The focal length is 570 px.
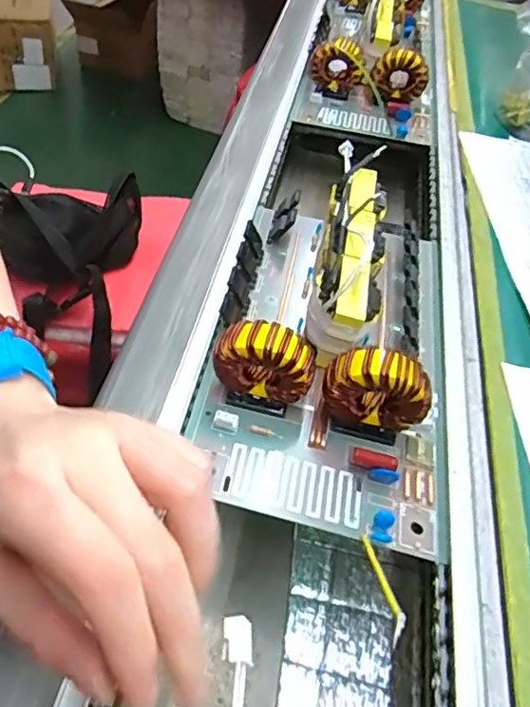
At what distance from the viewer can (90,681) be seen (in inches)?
6.76

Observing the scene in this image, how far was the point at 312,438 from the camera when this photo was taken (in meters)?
0.319

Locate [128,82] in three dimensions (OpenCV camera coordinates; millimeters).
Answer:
(-501, -998, 1958)

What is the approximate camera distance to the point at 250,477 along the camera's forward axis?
30.2cm

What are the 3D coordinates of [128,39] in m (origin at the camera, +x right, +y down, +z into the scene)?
(-0.484, -1.117, 1.870)

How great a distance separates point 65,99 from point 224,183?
1973 mm

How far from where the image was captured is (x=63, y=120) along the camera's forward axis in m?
2.099

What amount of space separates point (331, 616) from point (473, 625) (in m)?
0.113

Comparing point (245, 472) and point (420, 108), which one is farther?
point (420, 108)

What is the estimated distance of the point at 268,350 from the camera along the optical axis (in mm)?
290

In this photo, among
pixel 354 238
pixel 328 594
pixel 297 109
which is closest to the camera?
pixel 354 238

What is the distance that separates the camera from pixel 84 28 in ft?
6.144

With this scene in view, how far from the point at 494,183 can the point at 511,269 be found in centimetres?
10.3

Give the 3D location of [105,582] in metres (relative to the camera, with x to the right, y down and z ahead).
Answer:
(-0.042, 0.059, 0.160)

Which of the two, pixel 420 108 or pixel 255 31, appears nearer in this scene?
pixel 420 108

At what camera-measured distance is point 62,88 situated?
80.08 inches

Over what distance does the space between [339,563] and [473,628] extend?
0.388ft

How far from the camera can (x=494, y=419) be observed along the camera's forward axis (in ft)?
1.062

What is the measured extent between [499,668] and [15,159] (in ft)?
2.249

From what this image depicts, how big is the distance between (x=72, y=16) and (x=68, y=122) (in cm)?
39.5

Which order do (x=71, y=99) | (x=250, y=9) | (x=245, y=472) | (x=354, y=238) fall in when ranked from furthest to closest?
(x=71, y=99), (x=250, y=9), (x=354, y=238), (x=245, y=472)

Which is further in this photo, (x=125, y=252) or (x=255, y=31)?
(x=255, y=31)

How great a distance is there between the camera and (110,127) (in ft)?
6.660
